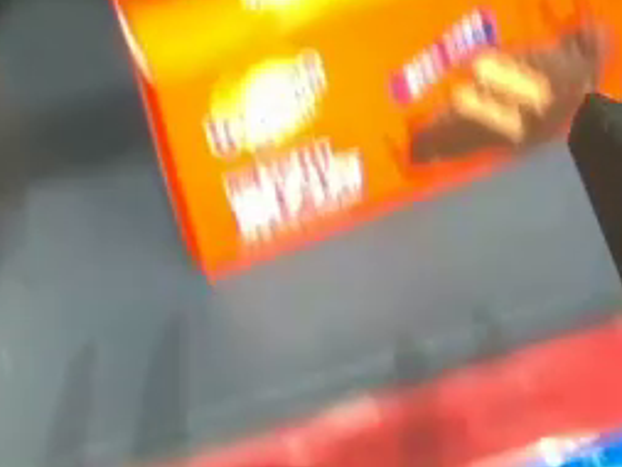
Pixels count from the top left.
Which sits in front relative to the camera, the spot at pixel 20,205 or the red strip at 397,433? red strip at 397,433
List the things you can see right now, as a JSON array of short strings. ["orange package with pale lettering", "grey surface", "red band", "blue and white patch", "dark object at the right edge"]
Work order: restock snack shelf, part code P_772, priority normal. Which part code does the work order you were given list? The work order lists part code P_772.
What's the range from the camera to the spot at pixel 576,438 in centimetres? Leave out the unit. 29.6
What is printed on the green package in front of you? It's orange, with blurry lettering and a food picture.
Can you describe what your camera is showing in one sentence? A blurry, tilted view shows an orange package with pale lettering and a picture of brown food on a grey surface, with a red band along the bottom and a dark object at the right edge.
